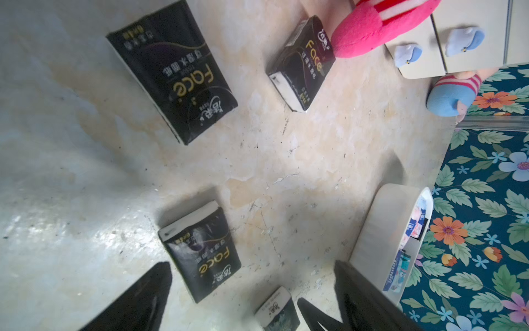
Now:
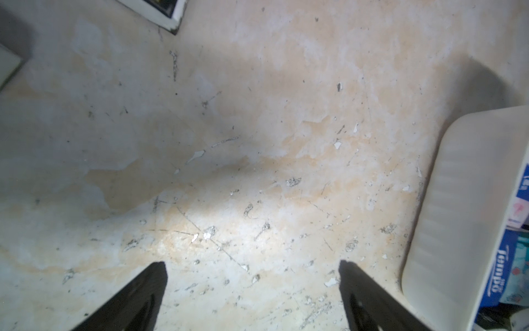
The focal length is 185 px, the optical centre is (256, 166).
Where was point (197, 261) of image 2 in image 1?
[259, 248]
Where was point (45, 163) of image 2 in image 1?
[210, 169]
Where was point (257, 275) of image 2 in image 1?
[282, 263]
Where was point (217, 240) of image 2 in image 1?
[272, 236]
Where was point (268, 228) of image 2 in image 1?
[295, 232]
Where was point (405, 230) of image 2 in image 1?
[351, 244]
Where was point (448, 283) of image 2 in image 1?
[371, 276]
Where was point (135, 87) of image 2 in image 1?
[265, 134]
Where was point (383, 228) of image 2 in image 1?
[342, 242]
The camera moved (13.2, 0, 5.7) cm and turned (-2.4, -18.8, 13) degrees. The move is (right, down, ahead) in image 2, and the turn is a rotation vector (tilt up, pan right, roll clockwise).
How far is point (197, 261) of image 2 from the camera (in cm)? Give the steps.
In image 1: (259, 248)
Lens distortion: small, but non-square pixels can throw off triangulation
Depth by eye ≈ 13.9 cm
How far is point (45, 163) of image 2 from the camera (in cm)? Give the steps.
In image 1: (210, 169)
Lens distortion: small
Without the rotation = (210, 169) rotated by (2.4, 18.8, -13) degrees = (272, 164)
Parallax in x = 272 − 45 = 227 px
Pixels from centre = 272 − 256 = 16 px
Depth = (focal length × move right − pixels from centre × move ahead) / parallax = (185 × 13.2 − 16 × 5.7) / 227 = (2442 − 91.2) / 227 = 2350.8 / 227 = 10.4 cm
